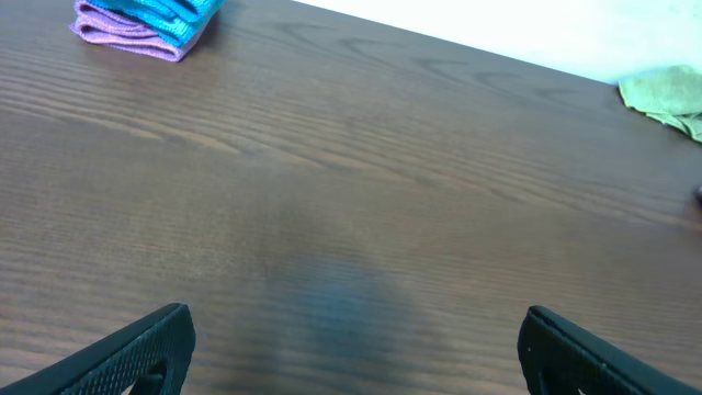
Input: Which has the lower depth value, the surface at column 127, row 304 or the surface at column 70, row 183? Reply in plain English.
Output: The surface at column 127, row 304 is closer.
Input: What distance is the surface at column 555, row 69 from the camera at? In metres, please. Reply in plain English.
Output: Looks like 0.626 m.
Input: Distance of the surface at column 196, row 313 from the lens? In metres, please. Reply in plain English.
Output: The depth is 0.211 m.
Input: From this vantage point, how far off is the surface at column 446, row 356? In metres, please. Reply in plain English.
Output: I'd estimate 0.232 m.
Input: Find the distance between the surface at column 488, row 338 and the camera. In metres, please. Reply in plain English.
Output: Somewhere near 0.247 m.
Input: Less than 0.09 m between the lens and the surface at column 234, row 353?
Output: No.
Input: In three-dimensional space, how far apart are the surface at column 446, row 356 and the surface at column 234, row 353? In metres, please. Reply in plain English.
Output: approx 0.133 m
